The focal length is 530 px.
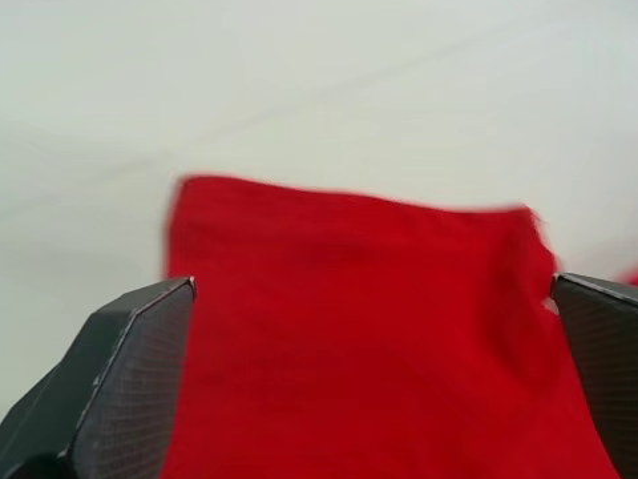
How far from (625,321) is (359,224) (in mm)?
114

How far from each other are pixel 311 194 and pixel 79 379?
0.449ft

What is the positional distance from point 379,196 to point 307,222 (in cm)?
3.4

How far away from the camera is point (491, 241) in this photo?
0.194 metres

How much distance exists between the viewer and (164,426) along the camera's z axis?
0.080 metres

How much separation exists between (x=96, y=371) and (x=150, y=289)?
28 mm

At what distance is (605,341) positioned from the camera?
0.266 ft

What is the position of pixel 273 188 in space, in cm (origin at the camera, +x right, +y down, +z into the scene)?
(-1.7, -1.8, 19.0)

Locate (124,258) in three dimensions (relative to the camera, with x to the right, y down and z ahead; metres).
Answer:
(-0.061, 0.006, 0.165)

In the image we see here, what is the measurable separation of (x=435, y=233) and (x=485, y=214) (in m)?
0.025

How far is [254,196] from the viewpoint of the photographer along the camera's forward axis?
185 mm

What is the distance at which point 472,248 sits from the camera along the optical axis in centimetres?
19.2

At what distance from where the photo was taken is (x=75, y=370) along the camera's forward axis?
0.062m

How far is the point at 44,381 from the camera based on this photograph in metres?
0.064

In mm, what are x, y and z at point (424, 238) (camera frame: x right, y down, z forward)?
(38, 0, 190)

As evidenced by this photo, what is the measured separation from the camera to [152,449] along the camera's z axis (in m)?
0.075

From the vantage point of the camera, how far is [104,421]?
6.1cm
